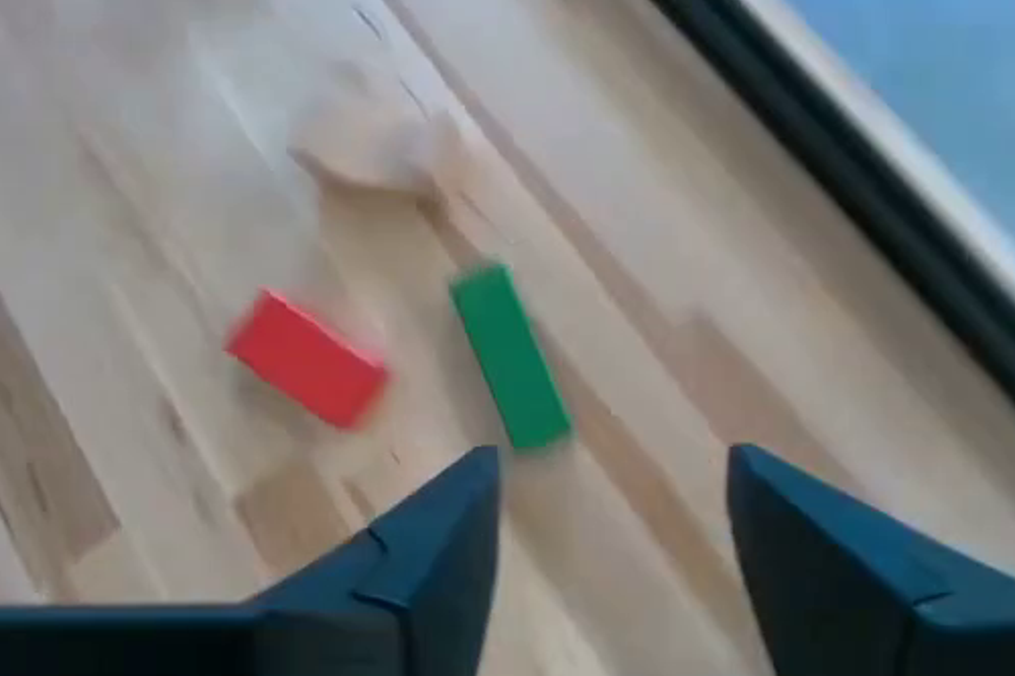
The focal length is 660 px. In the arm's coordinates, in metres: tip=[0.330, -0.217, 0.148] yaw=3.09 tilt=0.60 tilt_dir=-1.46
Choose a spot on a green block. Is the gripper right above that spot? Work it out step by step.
Green block: pixel (516, 374)
Where the gripper would land: (628, 498)
Error right in the picture: about -0.042 m
Error up in the picture: about 0.047 m
Picture right, in the arm's axes = (cos(yaw), sin(yaw)) = (cos(3.09), sin(3.09)) = (-0.999, 0.052)
Picture up, in the arm's axes = (-sin(yaw), cos(yaw)) = (-0.052, -0.999)
Move = error right * picture right + error up * picture up = -0.042 * (-0.999, 0.052) + 0.047 * (-0.052, -0.999) = (0.040, -0.049) m
Goal = tip + move = (0.330, -0.217) + (0.040, -0.049) = (0.370, -0.266) m
Distance to move = sqrt(0.040^2 + (-0.049)^2) = 0.063 m
Lined up (within 0.02 m)? 0.063 >= 0.02, so no
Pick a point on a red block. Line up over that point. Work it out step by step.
Red block: pixel (295, 354)
Where the gripper would land: (628, 498)
Error right in the picture: about -0.134 m
Error up in the picture: about 0.056 m
Picture right, in the arm's axes = (cos(yaw), sin(yaw)) = (cos(3.09), sin(3.09)) = (-0.999, 0.052)
Picture up, in the arm's axes = (-sin(yaw), cos(yaw)) = (-0.052, -0.999)
Move = error right * picture right + error up * picture up = -0.134 * (-0.999, 0.052) + 0.056 * (-0.052, -0.999) = (0.131, -0.063) m
Goal = tip + move = (0.330, -0.217) + (0.131, -0.063) = (0.461, -0.280) m
Distance to move = sqrt(0.131^2 + (-0.063)^2) = 0.145 m
Already lined up (within 0.02 m)? 0.145 >= 0.02, so no
